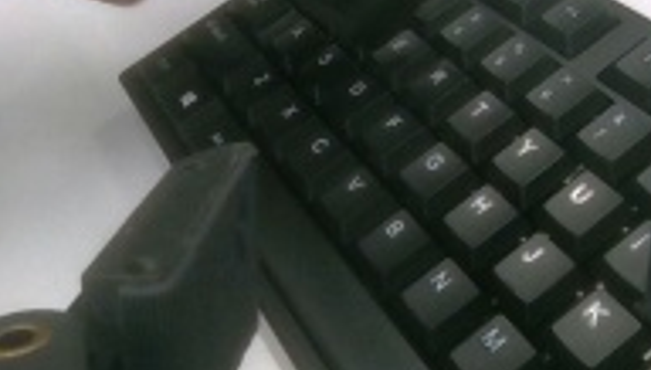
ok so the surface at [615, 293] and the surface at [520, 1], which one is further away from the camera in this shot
the surface at [520, 1]
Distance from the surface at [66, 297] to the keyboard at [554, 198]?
147 mm
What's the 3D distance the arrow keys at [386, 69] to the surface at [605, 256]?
no arrow keys in this image
